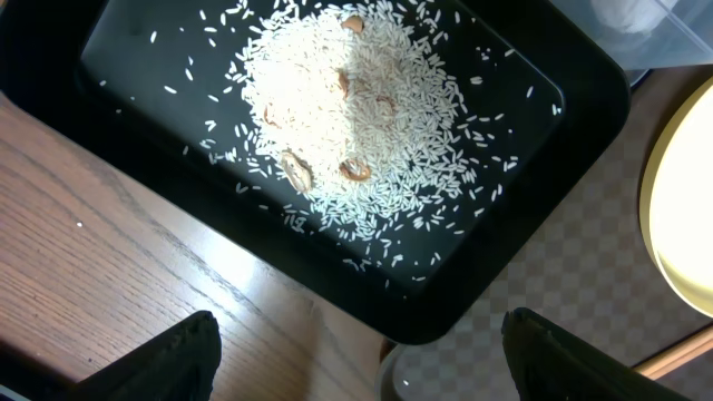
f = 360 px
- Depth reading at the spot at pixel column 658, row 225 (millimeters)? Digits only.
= 239
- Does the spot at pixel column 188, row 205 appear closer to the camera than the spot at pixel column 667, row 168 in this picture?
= Yes
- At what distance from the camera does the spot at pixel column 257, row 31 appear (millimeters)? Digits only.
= 201
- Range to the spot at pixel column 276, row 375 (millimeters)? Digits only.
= 261
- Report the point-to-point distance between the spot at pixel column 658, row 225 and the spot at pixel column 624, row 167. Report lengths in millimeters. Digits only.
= 50
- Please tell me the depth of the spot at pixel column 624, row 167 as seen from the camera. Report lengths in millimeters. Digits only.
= 229
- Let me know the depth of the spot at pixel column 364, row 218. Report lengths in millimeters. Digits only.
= 230
